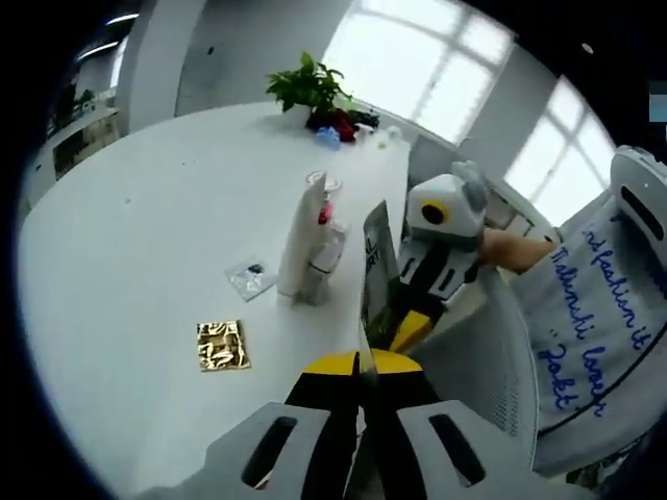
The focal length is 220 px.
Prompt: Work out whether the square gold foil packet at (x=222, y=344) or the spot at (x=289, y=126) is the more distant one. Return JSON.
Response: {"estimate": "spot at (x=289, y=126)"}

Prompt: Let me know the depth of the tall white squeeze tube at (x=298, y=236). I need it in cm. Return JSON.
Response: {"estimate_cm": 19.3}

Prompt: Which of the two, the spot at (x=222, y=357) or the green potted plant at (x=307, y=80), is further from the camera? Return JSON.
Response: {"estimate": "green potted plant at (x=307, y=80)"}

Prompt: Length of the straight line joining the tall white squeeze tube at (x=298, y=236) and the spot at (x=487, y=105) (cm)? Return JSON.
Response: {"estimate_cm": 238.5}

